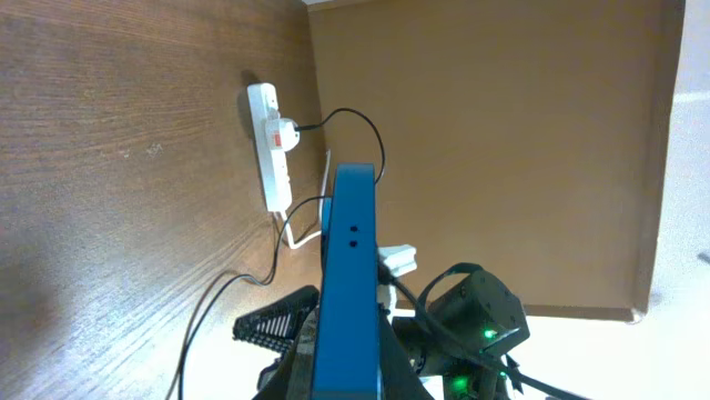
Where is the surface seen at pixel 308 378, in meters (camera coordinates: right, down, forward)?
(-0.008, 0.031, 0.063)

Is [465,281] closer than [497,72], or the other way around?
[465,281]

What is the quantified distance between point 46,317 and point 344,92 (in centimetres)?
77.1

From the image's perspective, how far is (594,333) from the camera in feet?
7.711

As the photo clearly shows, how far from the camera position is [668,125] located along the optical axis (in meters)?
0.763

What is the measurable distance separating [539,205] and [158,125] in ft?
2.709

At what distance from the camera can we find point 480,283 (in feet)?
0.994

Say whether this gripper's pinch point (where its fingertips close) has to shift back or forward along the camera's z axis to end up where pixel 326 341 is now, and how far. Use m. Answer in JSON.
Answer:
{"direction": "back", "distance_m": 0.023}

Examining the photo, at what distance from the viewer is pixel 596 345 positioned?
237.1 cm

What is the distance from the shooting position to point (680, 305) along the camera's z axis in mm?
2151

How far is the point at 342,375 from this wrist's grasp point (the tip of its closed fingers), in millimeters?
28

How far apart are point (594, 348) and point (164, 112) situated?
2.896m

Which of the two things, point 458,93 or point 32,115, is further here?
point 458,93

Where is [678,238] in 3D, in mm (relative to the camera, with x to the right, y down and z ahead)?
(1830, 211, 2021)

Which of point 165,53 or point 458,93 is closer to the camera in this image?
point 165,53

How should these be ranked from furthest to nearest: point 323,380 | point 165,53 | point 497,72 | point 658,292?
point 658,292 > point 497,72 > point 165,53 > point 323,380

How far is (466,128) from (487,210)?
8.35 inches

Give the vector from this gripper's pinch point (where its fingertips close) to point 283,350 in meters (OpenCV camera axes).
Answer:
(-0.063, 0.098, 0.222)

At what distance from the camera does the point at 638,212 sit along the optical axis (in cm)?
82.6

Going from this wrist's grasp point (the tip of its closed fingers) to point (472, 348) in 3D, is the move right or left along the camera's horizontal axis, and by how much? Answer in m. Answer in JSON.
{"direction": "right", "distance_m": 0.097}

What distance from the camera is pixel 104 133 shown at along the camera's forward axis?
30.0cm

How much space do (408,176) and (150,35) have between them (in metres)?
0.667

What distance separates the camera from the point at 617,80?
0.763 m

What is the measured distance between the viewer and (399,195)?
941 millimetres

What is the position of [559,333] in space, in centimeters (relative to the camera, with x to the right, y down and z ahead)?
(137.8, 89.6, 241.1)

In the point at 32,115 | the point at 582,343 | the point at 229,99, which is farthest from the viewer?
the point at 582,343

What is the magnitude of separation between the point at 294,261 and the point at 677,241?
2.360 m
